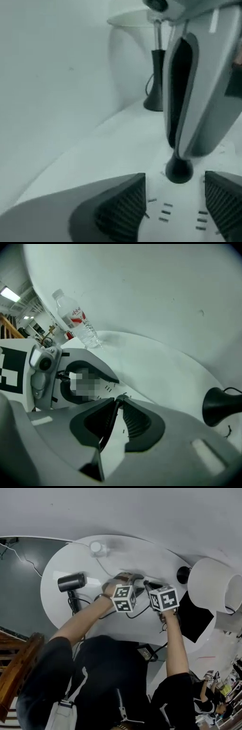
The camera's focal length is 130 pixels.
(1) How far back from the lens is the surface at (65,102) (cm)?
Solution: 23.4 cm
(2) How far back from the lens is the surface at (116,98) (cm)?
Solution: 32.6 cm
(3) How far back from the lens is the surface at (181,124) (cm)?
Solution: 9.0 cm
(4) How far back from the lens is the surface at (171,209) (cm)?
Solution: 7.4 cm
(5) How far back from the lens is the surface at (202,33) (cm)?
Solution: 6.3 cm
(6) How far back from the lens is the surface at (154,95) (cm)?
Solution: 29.3 cm
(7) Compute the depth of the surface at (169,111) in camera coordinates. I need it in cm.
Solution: 11.7 cm
